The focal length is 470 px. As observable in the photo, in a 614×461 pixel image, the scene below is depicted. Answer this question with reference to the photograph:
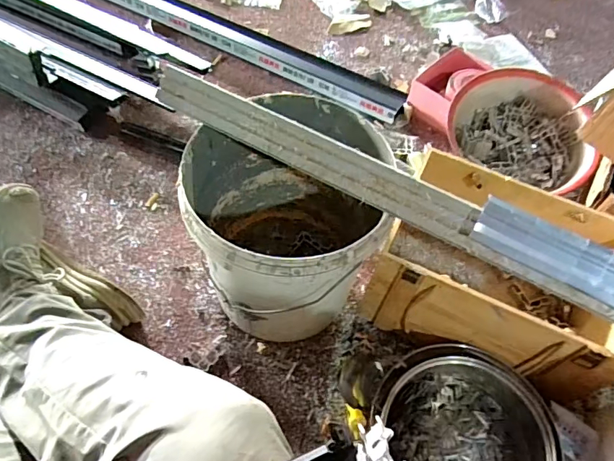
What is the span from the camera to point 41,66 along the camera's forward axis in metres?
1.015

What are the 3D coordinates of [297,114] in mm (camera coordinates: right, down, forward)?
(-15, -177, 724)

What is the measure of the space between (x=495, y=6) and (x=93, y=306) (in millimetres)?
1464

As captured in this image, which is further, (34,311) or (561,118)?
(561,118)

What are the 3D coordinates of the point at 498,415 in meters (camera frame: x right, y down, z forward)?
(0.309, 0.298, 0.762)

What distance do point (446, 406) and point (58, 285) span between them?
0.643m

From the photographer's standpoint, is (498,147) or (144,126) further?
(144,126)

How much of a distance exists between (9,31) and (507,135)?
110.0cm

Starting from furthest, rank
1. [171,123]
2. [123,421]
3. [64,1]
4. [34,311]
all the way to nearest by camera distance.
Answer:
[64,1], [171,123], [34,311], [123,421]

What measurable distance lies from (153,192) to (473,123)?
0.714 m

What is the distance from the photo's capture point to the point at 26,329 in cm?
62.0

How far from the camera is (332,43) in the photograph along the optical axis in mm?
1387

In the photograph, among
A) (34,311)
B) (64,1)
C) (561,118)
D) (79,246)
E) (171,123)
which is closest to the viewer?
(34,311)

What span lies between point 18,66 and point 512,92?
3.508 feet

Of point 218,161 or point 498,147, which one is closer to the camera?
point 218,161

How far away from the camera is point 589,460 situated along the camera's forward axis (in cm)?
68.8

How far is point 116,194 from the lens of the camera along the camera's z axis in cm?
98.9

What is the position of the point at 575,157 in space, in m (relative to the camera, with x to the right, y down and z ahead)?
(0.554, -0.151, 0.978)

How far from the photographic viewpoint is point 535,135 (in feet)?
3.280

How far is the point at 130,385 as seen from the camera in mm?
479

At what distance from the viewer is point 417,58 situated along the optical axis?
4.409ft

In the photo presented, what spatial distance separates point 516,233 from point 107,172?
0.835 metres

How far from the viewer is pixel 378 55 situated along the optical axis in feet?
4.385
